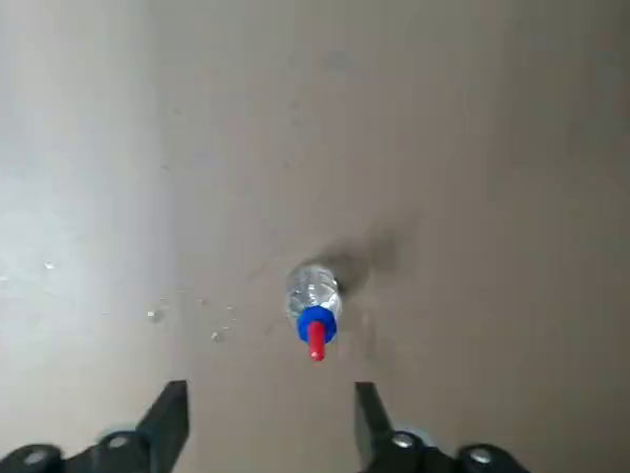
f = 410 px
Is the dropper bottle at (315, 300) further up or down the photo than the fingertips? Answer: up
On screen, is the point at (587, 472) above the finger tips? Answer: no
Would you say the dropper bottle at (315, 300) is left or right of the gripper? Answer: right
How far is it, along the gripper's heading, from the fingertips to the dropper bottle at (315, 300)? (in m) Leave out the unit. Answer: 0.221
